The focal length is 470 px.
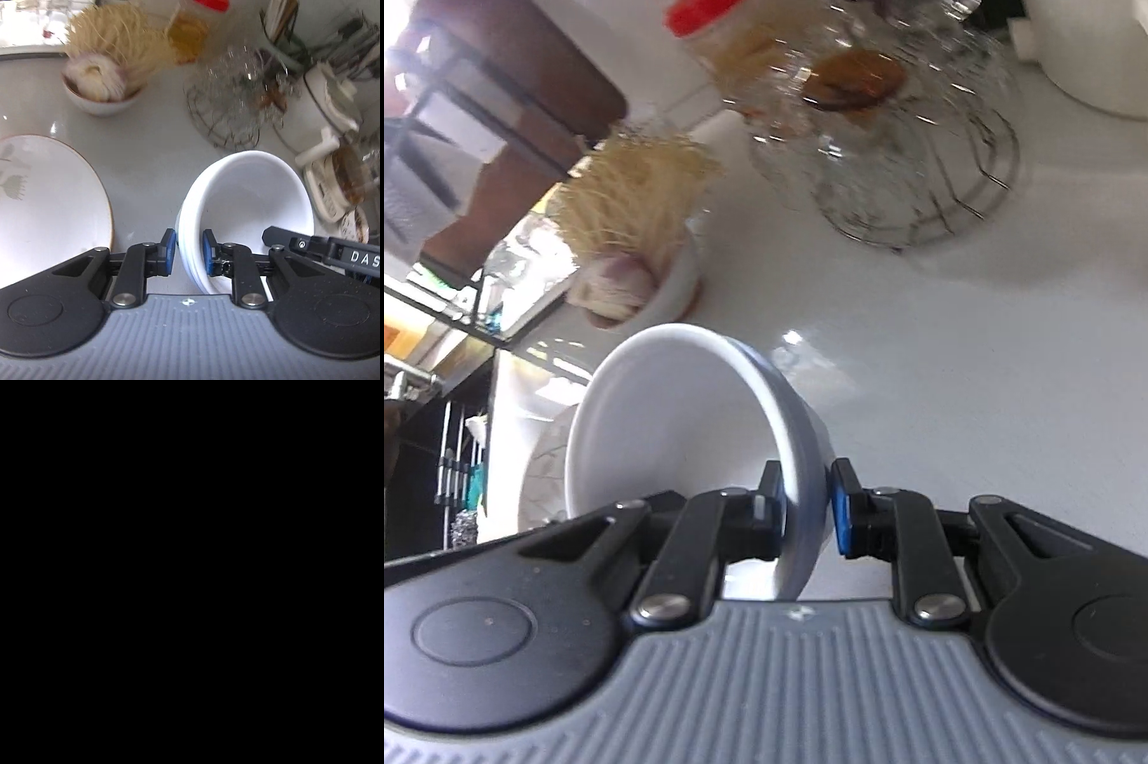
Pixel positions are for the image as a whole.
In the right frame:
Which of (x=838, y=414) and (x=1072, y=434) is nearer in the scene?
(x=1072, y=434)

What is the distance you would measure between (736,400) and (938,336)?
16.6cm

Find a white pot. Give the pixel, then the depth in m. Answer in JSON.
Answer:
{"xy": [1108, 42], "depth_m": 0.186}

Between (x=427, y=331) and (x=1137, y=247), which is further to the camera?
(x=427, y=331)

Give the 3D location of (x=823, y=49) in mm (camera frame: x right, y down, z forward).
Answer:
(32, -208, 241)

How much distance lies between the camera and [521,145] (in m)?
0.347

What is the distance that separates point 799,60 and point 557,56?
11.11 inches

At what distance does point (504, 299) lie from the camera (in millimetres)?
668

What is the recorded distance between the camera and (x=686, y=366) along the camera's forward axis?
6.78 inches

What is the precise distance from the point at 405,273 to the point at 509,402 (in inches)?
8.67

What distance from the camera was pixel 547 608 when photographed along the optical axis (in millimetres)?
54

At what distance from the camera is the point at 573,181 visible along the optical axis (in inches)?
14.19

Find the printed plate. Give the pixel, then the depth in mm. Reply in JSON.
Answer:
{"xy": [541, 473], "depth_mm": 392}

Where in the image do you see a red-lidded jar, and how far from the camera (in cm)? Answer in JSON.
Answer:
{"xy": [720, 22], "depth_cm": 32.4}

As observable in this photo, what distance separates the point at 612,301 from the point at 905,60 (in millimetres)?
257

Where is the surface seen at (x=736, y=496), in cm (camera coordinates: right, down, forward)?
(-0.6, 2.5, 10.2)

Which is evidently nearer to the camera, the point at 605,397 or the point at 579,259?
the point at 605,397

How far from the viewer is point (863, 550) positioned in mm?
96

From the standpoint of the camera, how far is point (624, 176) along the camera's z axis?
1.141 feet

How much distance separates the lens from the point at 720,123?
1.639 feet
